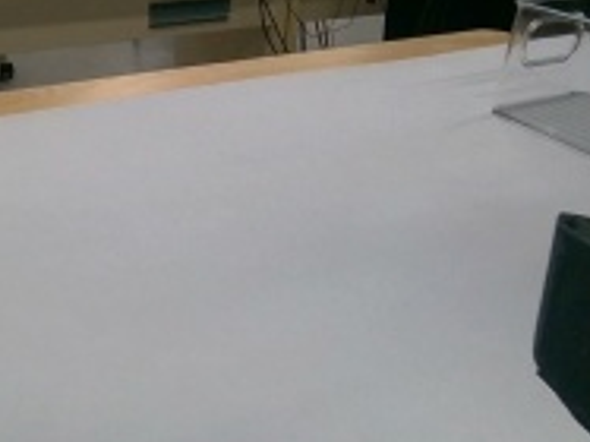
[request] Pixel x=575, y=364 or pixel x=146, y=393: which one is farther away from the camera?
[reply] Pixel x=146, y=393
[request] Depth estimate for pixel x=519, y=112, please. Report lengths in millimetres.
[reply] 469 millimeters
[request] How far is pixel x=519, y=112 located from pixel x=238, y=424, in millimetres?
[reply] 327 millimeters
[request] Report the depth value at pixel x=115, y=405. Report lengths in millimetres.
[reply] 213 millimeters
